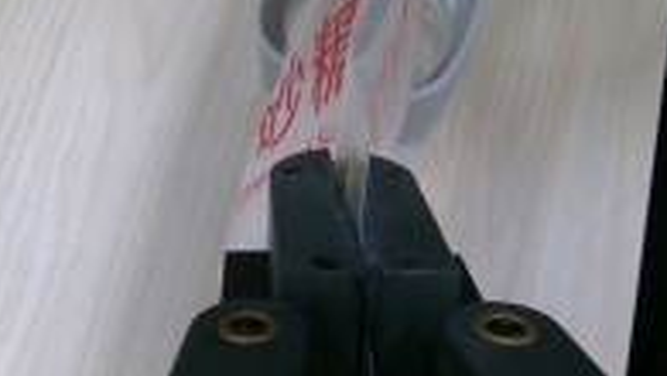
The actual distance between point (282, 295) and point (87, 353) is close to 26.0 cm.
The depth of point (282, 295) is 8.7 cm.
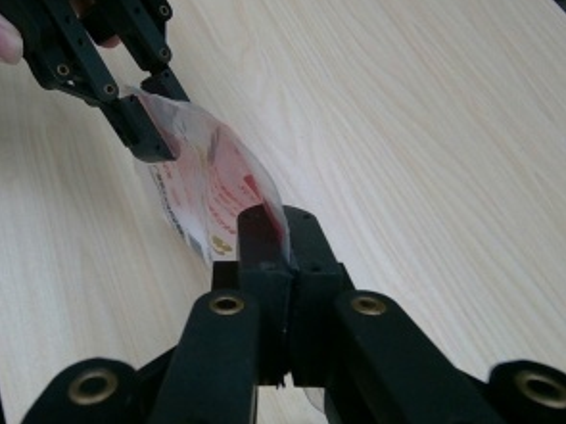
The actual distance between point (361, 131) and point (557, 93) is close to 20.7 cm.
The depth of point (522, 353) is 30.5 cm.
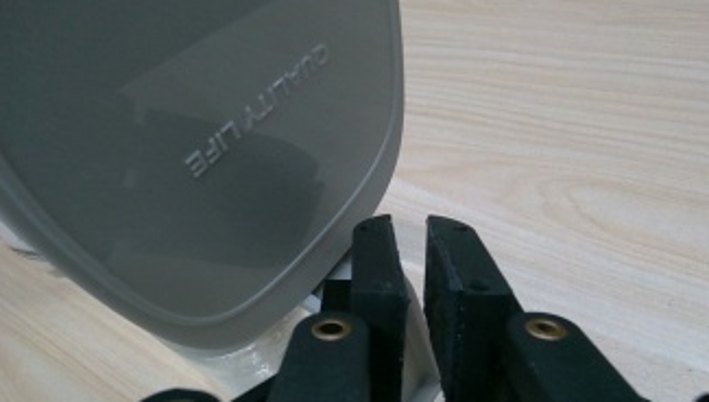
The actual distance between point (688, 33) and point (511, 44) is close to 10.3 cm.
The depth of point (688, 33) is 28.6 cm.
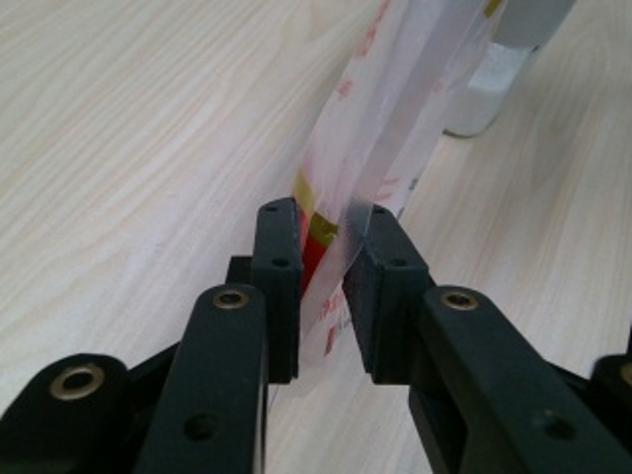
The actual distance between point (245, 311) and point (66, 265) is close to 17.5 cm.
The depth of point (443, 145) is 27.0 cm.
